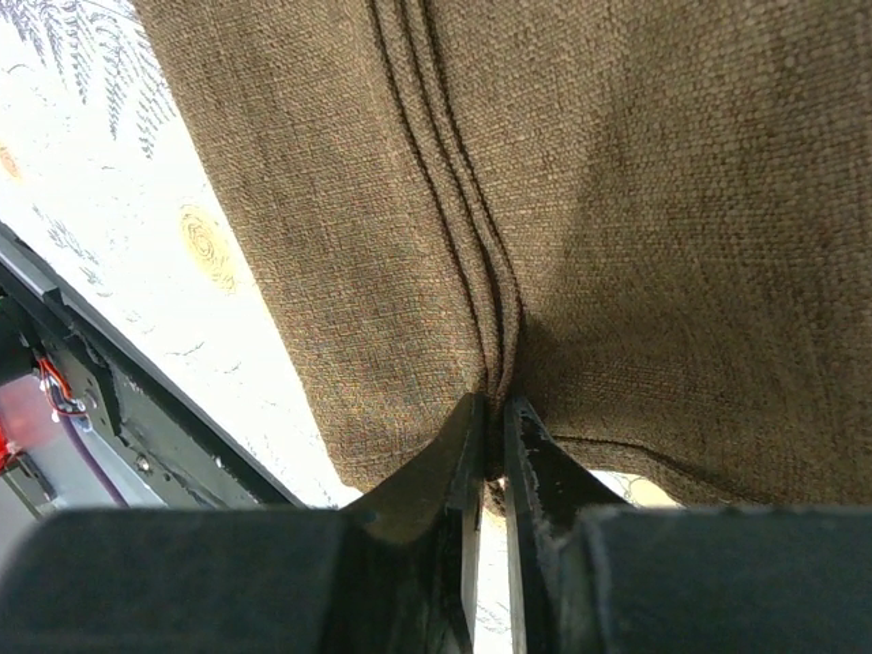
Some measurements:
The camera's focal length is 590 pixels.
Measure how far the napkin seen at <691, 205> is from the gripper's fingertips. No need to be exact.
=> 7 cm
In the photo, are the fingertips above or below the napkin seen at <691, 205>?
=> below
